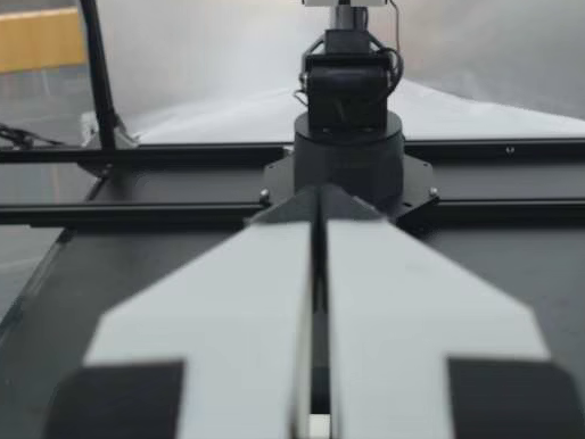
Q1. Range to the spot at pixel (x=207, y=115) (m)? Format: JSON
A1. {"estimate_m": 1.137}

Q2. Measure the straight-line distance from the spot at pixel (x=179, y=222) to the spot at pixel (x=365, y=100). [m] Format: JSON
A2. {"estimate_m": 0.249}

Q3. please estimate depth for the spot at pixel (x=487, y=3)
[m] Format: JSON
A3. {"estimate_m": 1.136}

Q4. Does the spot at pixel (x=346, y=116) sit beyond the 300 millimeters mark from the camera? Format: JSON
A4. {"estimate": true}

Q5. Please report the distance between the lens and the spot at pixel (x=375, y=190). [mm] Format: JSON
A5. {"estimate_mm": 741}

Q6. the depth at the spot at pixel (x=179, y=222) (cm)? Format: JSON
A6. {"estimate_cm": 81.2}

